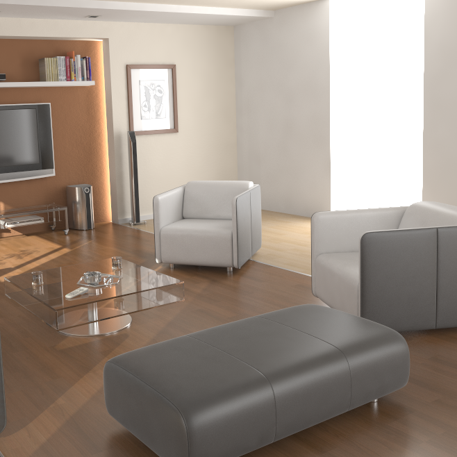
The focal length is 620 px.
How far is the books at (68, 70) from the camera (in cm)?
745.0
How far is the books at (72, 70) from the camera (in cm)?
746.8
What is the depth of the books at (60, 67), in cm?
741.2
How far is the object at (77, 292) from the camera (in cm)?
379.6
